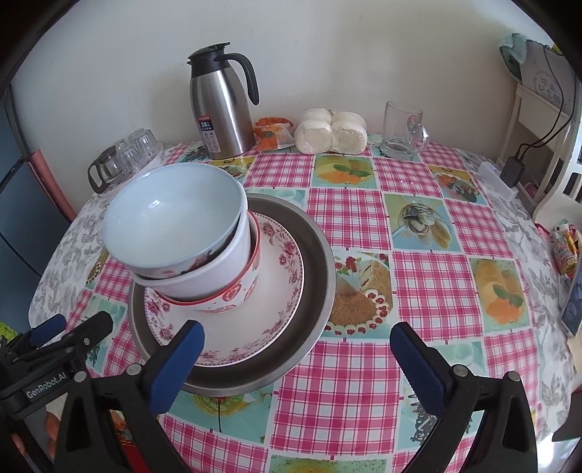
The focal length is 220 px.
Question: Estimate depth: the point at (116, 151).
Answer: 46 cm

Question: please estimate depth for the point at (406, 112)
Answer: 32 cm

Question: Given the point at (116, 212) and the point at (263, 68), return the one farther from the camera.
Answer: The point at (263, 68)

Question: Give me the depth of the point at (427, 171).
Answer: 38 cm

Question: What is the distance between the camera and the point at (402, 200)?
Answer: 33 cm

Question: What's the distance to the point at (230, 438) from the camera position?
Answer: 16 cm

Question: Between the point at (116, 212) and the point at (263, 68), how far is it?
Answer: 52 cm

